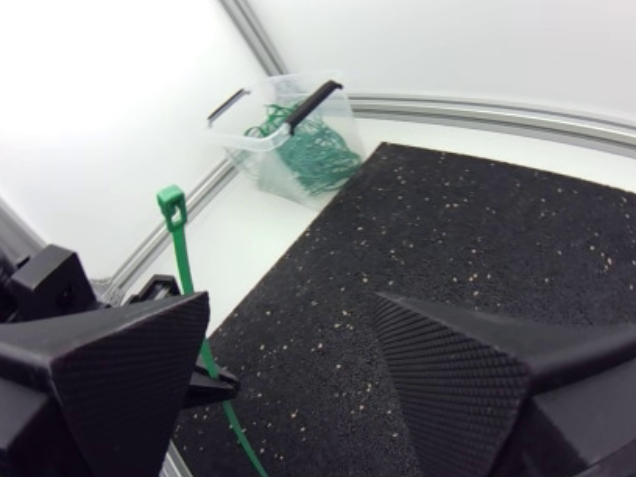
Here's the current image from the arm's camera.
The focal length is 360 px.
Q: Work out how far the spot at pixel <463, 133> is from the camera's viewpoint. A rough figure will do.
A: 558 millimeters
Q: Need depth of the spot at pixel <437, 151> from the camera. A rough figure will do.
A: 540 millimeters
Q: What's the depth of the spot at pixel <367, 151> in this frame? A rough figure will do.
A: 653 millimeters
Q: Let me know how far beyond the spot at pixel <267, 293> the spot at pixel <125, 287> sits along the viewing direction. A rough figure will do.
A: 222 millimeters
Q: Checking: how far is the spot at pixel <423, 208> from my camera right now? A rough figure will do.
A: 482 millimeters
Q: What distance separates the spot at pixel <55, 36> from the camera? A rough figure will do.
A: 497 millimeters
